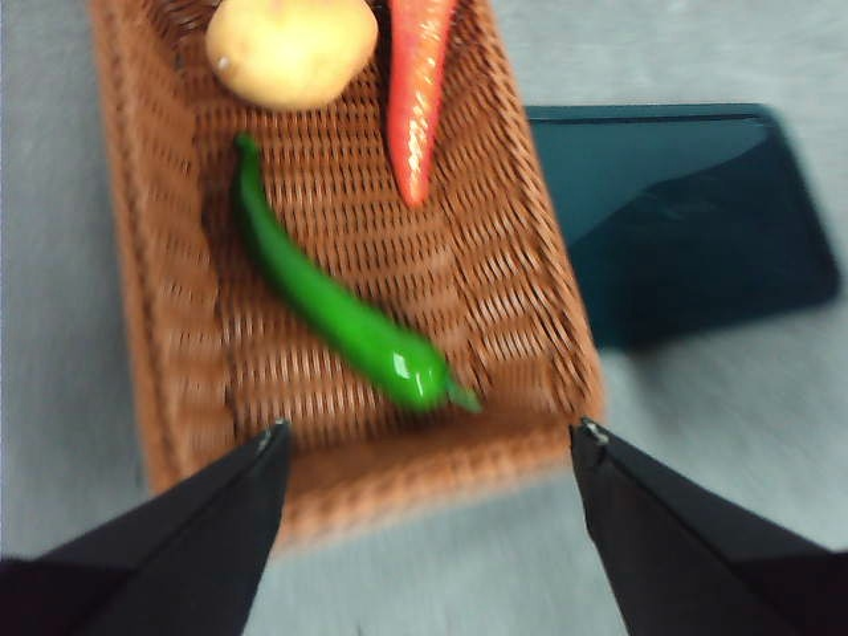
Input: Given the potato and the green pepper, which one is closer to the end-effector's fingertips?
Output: The green pepper.
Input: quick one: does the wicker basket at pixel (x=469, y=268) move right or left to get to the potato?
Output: Left.
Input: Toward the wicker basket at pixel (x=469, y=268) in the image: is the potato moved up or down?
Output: Down.
